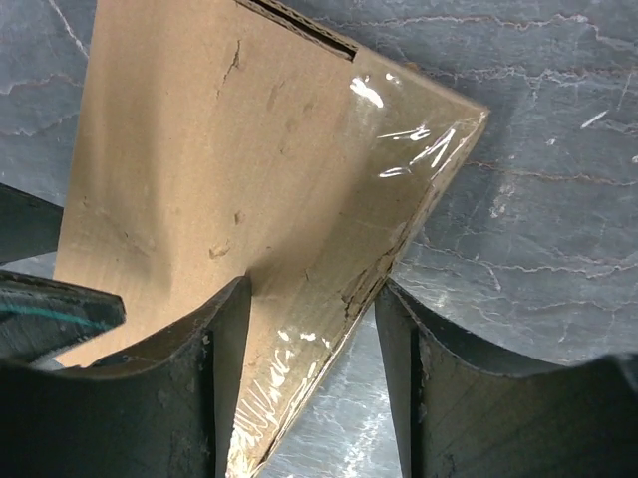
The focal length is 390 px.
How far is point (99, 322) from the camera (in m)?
0.140
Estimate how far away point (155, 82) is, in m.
0.132
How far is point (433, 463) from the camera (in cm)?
8.3
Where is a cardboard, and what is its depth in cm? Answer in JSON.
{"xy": [251, 144], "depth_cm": 12.8}
